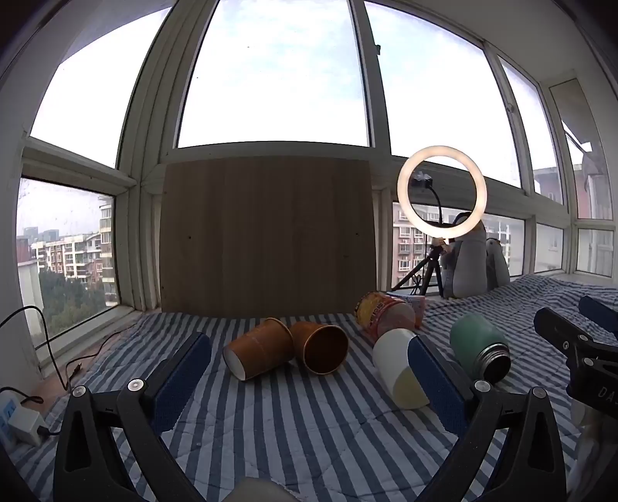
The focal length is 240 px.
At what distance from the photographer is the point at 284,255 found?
55.9cm

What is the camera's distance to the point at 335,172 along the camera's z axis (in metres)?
0.581

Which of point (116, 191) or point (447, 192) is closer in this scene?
point (116, 191)

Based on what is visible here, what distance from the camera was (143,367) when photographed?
0.273 meters

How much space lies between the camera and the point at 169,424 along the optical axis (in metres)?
0.061

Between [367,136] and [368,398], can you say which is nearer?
[368,398]

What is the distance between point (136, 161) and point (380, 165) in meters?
0.714

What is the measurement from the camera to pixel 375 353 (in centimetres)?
29.4

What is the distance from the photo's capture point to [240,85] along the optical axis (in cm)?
56.6

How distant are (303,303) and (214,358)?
10.56 inches

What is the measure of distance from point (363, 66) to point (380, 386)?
911mm

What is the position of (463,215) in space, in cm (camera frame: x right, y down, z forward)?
(52.9, -16.4, 67.7)

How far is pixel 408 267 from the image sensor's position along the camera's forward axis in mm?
725

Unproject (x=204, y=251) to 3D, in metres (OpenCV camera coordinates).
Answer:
(-0.252, -0.029, 0.533)

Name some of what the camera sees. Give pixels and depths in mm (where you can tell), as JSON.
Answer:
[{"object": "wooden board", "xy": [267, 234], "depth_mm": 555}, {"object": "blue-and-white striped blanket", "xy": [292, 424], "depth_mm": 206}, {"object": "green cup", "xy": [480, 350], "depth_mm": 236}, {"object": "white cup", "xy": [398, 367], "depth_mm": 224}, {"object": "power strip", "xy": [7, 409]}]

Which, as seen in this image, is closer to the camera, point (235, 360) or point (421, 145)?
point (235, 360)

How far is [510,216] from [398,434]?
1.094 meters

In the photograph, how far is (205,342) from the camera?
10.2cm
